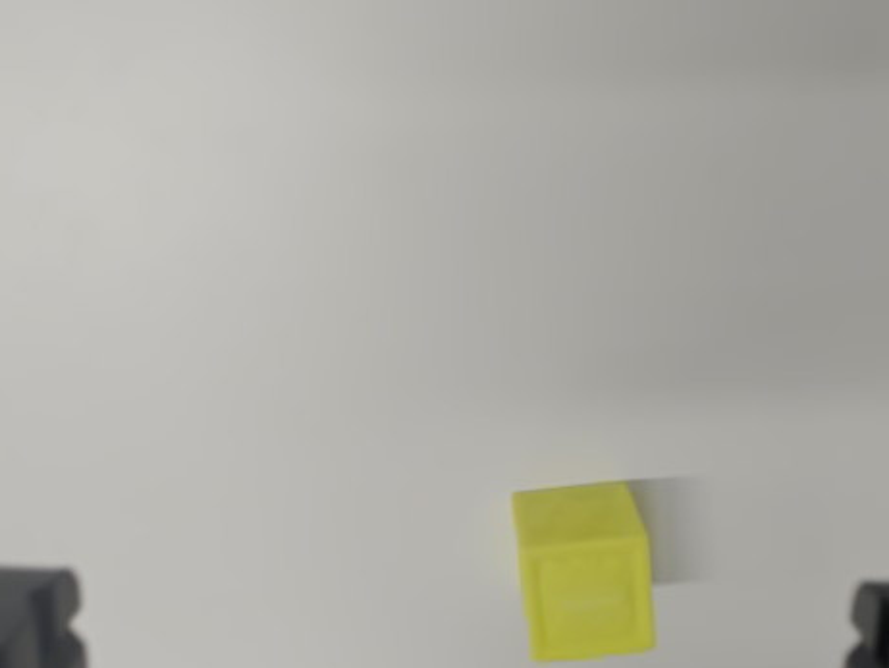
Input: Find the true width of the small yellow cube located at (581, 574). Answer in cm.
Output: 5.6 cm, roughly.
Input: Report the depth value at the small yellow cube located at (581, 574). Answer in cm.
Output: I'd say 41.5 cm.
